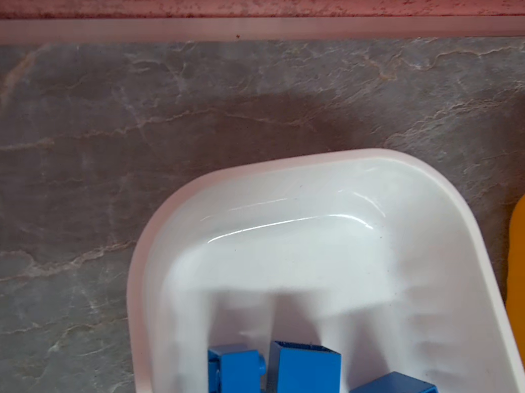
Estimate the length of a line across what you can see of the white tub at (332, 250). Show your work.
Physical span: about 16.3 cm
Edge pixels: (135, 372), (511, 332)
Span in the image = sqrt((511 - 135)^2 + (372 - 332)^2) = 378 px
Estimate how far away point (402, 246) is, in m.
0.21
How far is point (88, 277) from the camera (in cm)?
19.5
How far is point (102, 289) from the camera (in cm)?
19.5
